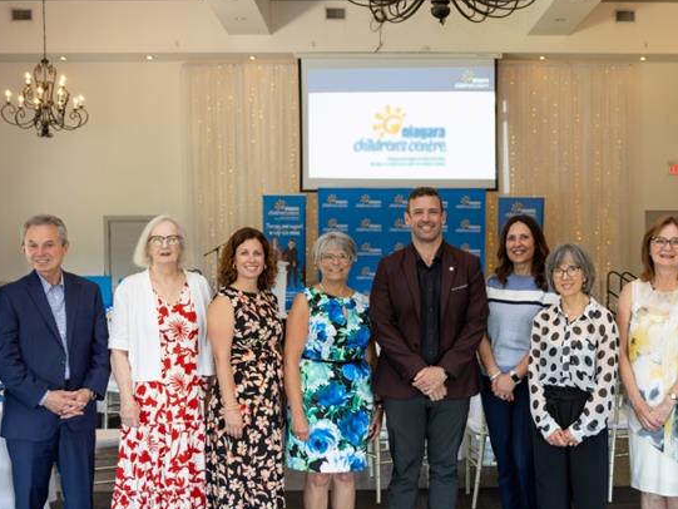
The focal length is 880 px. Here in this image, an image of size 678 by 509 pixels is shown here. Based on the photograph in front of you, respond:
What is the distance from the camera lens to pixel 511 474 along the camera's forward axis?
407cm

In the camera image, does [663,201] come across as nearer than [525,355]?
No

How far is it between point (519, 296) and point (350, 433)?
1.02 meters

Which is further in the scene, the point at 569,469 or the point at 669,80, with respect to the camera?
the point at 669,80

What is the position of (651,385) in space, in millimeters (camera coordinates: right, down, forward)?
(1329, 557, 3638)

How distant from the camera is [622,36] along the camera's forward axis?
1200 centimetres

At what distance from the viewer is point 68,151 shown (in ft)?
43.4

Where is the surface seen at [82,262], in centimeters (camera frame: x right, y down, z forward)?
(-374, 14, 1324)

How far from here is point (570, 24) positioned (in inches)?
446

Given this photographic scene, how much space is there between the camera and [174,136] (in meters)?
13.2

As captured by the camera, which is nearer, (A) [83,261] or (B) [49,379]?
(B) [49,379]

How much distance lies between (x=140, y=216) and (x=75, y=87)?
2055 millimetres

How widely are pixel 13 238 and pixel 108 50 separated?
3109mm

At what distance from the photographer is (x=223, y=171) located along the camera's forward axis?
13.0 meters

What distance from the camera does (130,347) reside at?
157 inches

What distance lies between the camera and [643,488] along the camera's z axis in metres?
3.65

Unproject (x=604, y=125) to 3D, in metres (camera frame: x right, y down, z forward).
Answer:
(3.88, -1.87, 12.72)

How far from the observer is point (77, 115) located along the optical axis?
13.1 metres

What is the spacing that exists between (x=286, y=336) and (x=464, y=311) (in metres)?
0.82

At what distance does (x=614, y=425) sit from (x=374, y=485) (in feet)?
5.54

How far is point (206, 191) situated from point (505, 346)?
947cm
